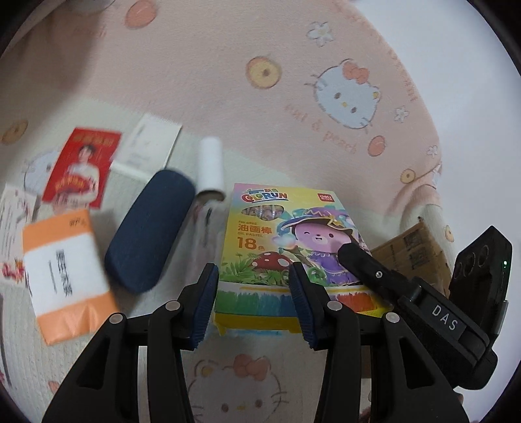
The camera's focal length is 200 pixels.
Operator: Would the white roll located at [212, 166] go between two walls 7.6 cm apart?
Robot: yes
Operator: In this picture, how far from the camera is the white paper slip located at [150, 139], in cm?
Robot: 25.6 cm
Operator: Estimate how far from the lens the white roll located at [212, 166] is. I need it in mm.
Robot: 268 mm
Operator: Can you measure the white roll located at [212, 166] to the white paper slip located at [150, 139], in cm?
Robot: 10.9 cm
